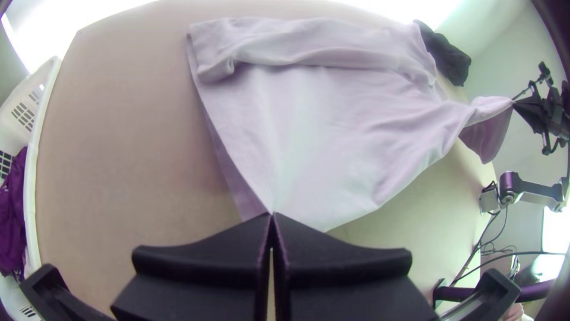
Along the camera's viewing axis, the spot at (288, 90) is 26.0 cm out.
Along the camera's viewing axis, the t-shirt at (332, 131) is 25.3 cm out.
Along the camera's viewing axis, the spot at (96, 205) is 17.3 cm out.
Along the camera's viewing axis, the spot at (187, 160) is 21.4 cm out.
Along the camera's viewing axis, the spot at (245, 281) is 3.8 cm out.
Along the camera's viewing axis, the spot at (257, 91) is 24.5 cm out.
